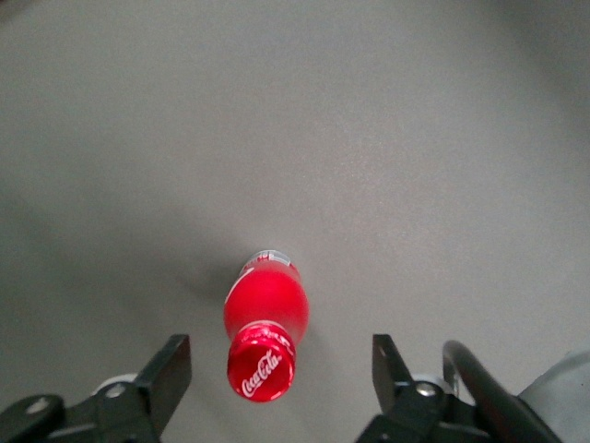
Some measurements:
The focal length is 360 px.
the bottle near (x=265, y=318) left-right offset from the jaws: left by 0.5 centimetres
Up/down (gripper camera) from the gripper's centerline to the bottle near (x=265, y=318): up
